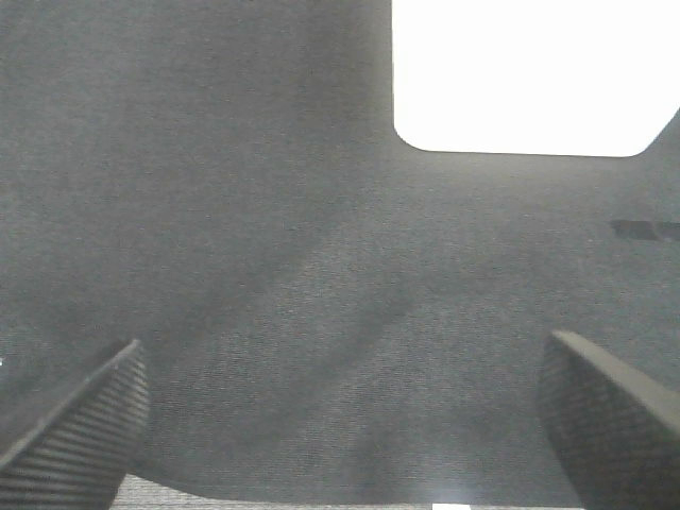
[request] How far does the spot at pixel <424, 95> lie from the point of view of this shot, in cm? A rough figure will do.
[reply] 39 cm
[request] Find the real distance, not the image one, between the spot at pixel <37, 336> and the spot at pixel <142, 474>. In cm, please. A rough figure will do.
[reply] 12 cm
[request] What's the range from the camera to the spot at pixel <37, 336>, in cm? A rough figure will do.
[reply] 35 cm
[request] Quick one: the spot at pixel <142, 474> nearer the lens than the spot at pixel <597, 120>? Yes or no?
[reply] yes
